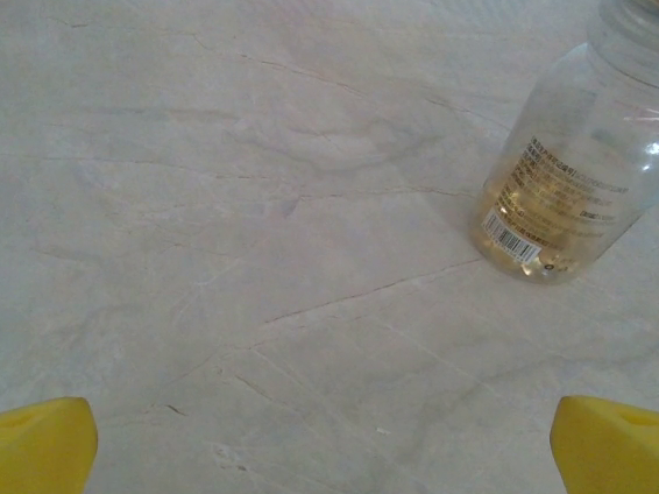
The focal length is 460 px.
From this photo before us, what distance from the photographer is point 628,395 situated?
154 mm

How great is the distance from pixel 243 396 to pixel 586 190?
122 mm

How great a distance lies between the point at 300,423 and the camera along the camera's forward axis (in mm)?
140

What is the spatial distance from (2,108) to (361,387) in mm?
208

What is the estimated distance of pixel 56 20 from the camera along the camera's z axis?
256 mm

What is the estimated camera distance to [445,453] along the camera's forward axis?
0.138m

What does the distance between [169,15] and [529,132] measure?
0.733ft

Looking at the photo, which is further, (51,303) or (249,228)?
(249,228)

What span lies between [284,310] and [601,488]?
4.12 inches

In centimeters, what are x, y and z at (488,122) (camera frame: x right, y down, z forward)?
(8.0, -6.3, 23.2)

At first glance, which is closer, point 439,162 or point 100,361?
point 100,361

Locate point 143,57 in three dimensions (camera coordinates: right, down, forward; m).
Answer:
(-0.099, -0.101, 0.241)

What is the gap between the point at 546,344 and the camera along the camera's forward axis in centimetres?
16.3

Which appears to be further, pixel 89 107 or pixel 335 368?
pixel 89 107

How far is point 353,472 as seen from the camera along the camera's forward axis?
13.3 centimetres

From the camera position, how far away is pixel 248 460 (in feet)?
0.434

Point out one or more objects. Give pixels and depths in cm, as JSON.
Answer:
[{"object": "bottle", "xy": [588, 167], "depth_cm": 13.2}]

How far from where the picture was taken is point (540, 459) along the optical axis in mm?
140
